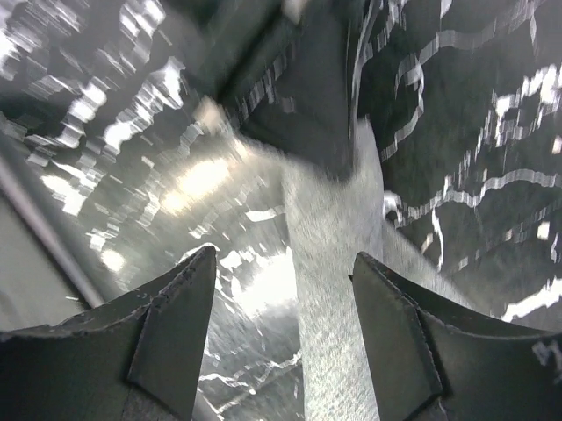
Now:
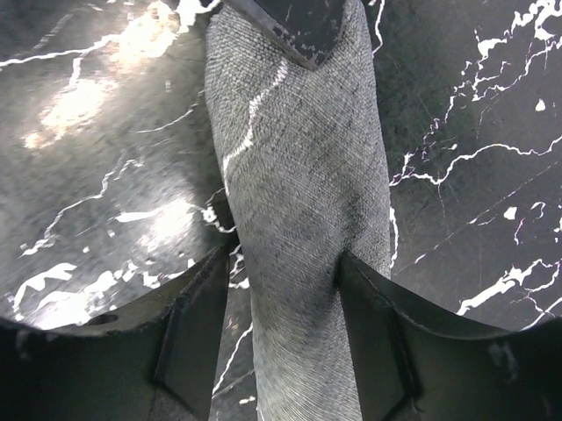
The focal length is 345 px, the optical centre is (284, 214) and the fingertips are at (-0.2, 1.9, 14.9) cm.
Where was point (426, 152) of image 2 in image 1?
[461, 182]
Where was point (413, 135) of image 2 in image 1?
[450, 169]
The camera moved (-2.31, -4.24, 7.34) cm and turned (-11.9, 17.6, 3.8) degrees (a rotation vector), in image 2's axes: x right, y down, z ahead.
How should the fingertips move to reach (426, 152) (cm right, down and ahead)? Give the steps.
In image 1: (461, 182)
Lens distortion: small
Corrected for the turn = (461, 182) rotated by (11.9, -17.6, -3.8) degrees = (342, 106)
Shift in x = 342 − 426 = -84 px
Pixels from centre = 342 − 284 = 58 px
Depth = (focal length × move right − pixels from centre × move ahead) / shift = (345 × (-2.31) − 58 × 7.34) / (-84) = (-796.95 − 425.72) / (-84) = -1222.67 / (-84) = 14.6 cm
Right of the camera = (x − centre x) × depth / focal length = (426 − 284) × 14.6 / 345 = 6.0 cm
Down from the camera = (y − centre y) × depth / focal length = (152 − 214) × 14.6 / 345 = -2.6 cm
Offset = (right, down, depth) − fingertips = (6.0, -2.6, 14.6) − (-0.2, 1.9, 14.9) = (6.2, -4.5, -0.3) cm
Between the fingers? no
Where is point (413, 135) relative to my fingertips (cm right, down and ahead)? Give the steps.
In image 1: (450, 169)
Lens distortion: small
Corrected for the turn = (450, 169) rotated by (11.9, -17.6, -3.8) degrees = (332, 93)
Shift in x = 332 − 413 = -81 px
Pixels from centre = 332 − 284 = 48 px
Depth = (focal length × move right − pixels from centre × move ahead) / shift = (345 × (-2.31) − 48 × 7.34) / (-81) = (-796.95 − 352.32) / (-81) = -1149.27 / (-81) = 14.2 cm
Right of the camera = (x − centre x) × depth / focal length = (413 − 284) × 14.2 / 345 = 5.3 cm
Down from the camera = (y − centre y) × depth / focal length = (135 − 214) × 14.2 / 345 = -3.3 cm
Offset = (right, down, depth) − fingertips = (5.3, -3.3, 14.2) − (-0.2, 1.9, 14.9) = (5.5, -5.2, -0.7) cm
Between the fingers? no
